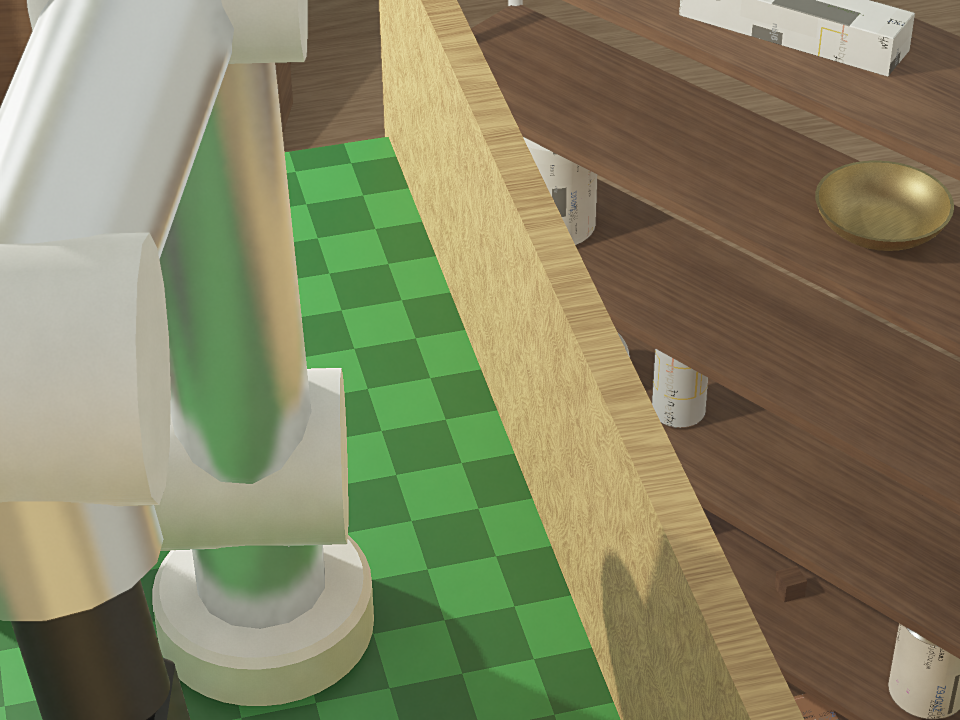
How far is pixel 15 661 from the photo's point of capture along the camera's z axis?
3.511 ft

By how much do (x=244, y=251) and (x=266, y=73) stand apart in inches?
3.36

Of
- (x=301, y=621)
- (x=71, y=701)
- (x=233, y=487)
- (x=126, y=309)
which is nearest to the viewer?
(x=126, y=309)

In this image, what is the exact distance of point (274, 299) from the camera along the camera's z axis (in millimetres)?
878

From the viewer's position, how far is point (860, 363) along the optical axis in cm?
193.0

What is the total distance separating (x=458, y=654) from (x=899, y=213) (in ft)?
2.90

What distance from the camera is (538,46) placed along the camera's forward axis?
2041mm

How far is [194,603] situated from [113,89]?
430 mm

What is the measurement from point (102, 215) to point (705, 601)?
1.085 ft

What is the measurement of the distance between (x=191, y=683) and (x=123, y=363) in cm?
46.4

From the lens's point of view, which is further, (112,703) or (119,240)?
(112,703)

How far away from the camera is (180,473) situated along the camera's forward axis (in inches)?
38.10

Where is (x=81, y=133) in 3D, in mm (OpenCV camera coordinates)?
(-125, -71, 664)

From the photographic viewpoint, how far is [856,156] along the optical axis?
9.962ft

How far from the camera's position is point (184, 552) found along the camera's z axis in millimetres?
1079

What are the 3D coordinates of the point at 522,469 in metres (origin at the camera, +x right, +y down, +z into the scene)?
(0.023, 0.060, 1.171)

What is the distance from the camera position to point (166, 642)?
104.7cm

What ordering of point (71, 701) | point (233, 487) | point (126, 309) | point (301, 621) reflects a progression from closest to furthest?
point (126, 309), point (71, 701), point (233, 487), point (301, 621)

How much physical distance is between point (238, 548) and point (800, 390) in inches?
38.79

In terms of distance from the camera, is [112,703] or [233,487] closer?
[112,703]

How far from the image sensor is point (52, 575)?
0.65 meters

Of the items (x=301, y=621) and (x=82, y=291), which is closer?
(x=82, y=291)

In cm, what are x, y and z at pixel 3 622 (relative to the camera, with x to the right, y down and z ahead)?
(-24.5, 13.5, 109.0)
